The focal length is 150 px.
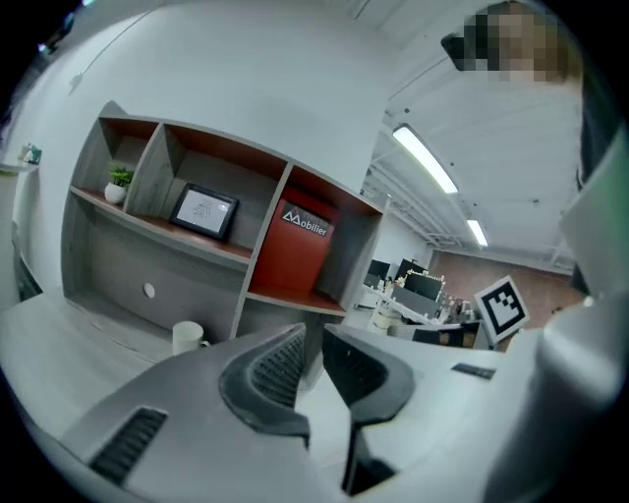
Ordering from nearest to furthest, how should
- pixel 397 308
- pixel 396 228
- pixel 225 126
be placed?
pixel 225 126
pixel 397 308
pixel 396 228

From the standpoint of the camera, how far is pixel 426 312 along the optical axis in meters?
1.713

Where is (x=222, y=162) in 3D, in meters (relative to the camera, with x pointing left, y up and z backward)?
(0.247, 0.243, -0.329)

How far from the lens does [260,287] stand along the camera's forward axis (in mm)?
328

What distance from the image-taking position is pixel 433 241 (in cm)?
366.7

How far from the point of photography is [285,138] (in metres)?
0.382

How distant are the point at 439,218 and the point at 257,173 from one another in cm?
411.2

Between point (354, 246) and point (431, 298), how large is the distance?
214.0cm

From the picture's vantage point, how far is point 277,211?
13.94 inches

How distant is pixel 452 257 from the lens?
343.6 centimetres

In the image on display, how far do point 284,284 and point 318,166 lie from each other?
0.372 meters

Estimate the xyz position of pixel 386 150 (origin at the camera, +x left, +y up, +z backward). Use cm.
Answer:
(-107.9, 150.5, -182.0)

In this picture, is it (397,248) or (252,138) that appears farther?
(397,248)

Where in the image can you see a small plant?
(118,182)

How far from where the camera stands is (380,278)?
2908mm

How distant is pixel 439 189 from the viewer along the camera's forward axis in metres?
2.041

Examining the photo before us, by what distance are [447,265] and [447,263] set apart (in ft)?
0.196

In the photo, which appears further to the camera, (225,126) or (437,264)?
(437,264)
